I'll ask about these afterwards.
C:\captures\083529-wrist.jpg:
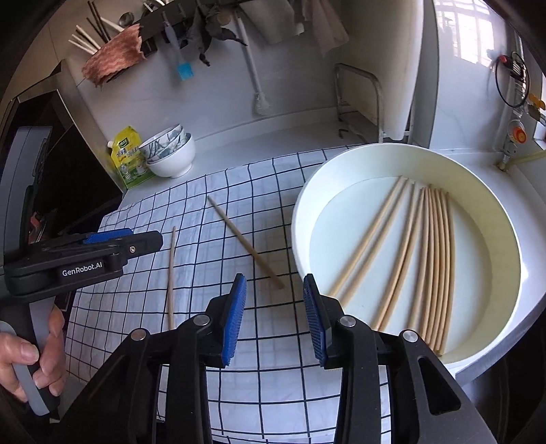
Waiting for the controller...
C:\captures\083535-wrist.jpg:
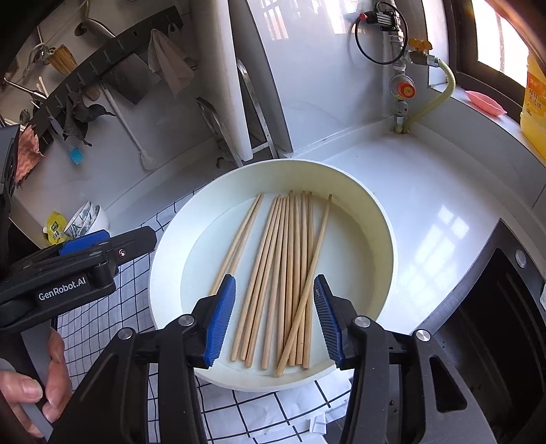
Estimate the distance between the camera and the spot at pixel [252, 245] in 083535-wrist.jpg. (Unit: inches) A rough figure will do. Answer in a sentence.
Relative to the camera, the spot at pixel [252, 245] in 083535-wrist.jpg sits at a depth of 11 in.
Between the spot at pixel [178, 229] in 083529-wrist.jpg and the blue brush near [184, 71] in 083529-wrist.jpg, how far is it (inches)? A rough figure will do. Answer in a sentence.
The distance of the blue brush near [184, 71] in 083529-wrist.jpg from the spot at pixel [178, 229] in 083529-wrist.jpg is about 13 in.
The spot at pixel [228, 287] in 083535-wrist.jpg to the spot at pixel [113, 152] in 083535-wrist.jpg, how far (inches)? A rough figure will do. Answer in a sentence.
The direct distance between the spot at pixel [228, 287] in 083535-wrist.jpg and the spot at pixel [113, 152] in 083535-wrist.jpg works out to 22 in.
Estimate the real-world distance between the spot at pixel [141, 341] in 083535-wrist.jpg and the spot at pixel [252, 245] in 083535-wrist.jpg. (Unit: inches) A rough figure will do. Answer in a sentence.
The Euclidean distance from the spot at pixel [141, 341] in 083535-wrist.jpg to the spot at pixel [252, 245] in 083535-wrist.jpg measures 9 in.
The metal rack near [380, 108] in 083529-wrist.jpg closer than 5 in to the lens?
no
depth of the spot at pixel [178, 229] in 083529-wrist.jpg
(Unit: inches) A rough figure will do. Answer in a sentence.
The spot at pixel [178, 229] in 083529-wrist.jpg has a depth from the camera of 14 in.
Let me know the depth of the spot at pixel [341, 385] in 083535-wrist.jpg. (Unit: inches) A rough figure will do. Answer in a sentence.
The spot at pixel [341, 385] in 083535-wrist.jpg sits 7 in from the camera.
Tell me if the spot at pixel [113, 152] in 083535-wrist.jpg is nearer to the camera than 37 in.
yes
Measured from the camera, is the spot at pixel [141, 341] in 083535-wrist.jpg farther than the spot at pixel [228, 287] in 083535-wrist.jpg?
no
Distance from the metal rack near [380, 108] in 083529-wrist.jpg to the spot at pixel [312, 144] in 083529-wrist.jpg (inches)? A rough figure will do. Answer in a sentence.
Going straight from the spot at pixel [312, 144] in 083529-wrist.jpg to the metal rack near [380, 108] in 083529-wrist.jpg covers 8 in.
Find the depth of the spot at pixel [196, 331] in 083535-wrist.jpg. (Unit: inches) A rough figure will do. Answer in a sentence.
The distance between the lens and the spot at pixel [196, 331] in 083535-wrist.jpg is 3 in.
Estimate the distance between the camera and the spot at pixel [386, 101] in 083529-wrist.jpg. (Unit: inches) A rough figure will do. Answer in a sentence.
The range from the camera to the spot at pixel [386, 101] in 083529-wrist.jpg is 10 in.
